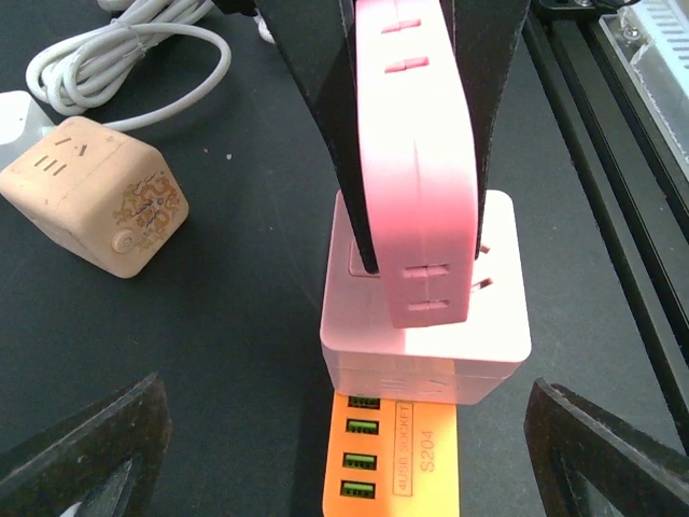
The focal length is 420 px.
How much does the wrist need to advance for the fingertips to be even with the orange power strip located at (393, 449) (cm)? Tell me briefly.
Around 4.0 centimetres forward.
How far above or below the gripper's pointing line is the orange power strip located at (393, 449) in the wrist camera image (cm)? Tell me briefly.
Around 6.0 centimetres down, I think.
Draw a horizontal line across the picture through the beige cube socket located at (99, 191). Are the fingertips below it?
Yes.
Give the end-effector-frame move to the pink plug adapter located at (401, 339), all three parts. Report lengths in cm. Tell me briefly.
1.4 centimetres right, 0.1 centimetres up and 2.4 centimetres forward, gripper frame.
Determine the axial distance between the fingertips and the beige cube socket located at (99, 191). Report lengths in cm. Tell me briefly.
11.3 centimetres or so.
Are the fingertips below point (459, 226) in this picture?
Yes.
